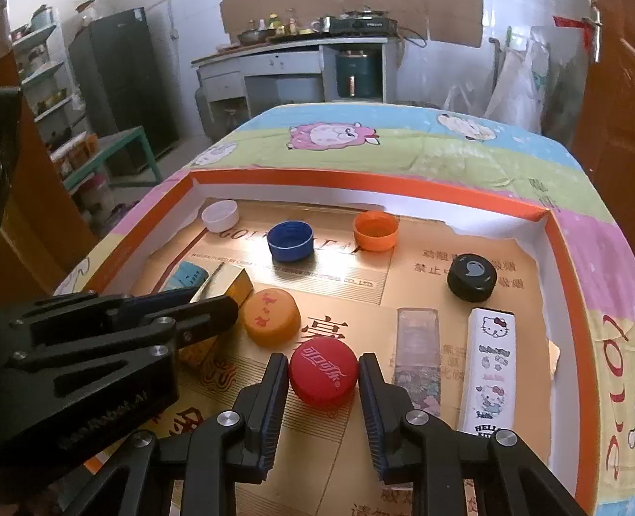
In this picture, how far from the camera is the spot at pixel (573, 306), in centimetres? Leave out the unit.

11.3

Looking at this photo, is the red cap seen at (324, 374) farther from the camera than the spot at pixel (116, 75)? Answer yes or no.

no

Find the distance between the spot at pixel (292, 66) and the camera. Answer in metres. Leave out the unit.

1.360

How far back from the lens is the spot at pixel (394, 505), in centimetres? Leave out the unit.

8.6

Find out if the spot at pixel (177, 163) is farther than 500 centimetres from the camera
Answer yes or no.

no

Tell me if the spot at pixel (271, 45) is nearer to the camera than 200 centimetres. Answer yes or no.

yes

